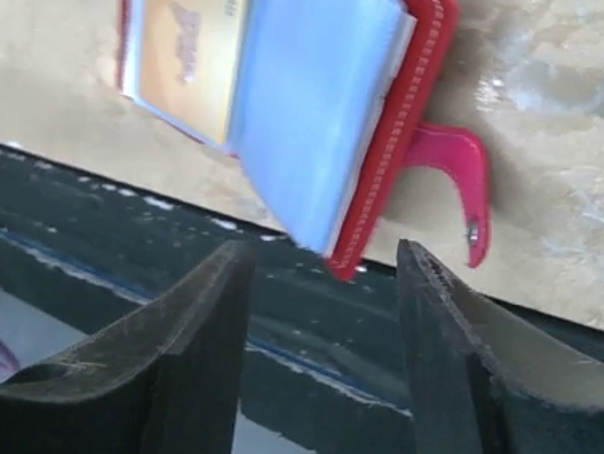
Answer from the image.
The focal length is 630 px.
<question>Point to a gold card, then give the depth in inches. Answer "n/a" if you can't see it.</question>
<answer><189, 18>, 9.6 in</answer>
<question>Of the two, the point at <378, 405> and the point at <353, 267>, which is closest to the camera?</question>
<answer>The point at <353, 267>.</answer>
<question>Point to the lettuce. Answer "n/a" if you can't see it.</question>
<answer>n/a</answer>
